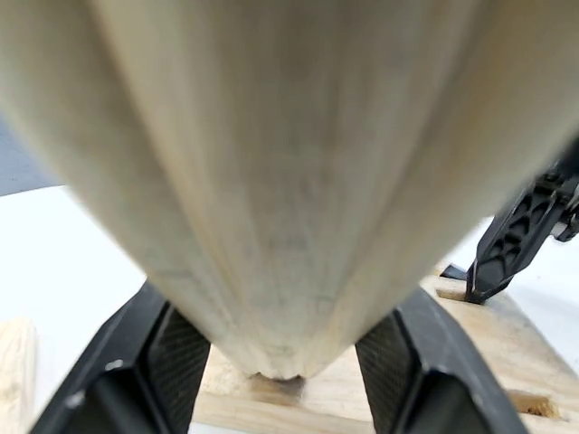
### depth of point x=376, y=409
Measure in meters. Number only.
0.068

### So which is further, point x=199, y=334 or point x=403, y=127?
point x=199, y=334

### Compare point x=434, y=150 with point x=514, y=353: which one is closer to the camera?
point x=434, y=150

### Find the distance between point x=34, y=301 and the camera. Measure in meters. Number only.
0.192

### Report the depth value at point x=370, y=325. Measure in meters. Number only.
0.068

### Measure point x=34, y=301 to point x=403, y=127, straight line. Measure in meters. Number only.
0.258

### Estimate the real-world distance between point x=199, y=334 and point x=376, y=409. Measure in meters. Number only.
0.048

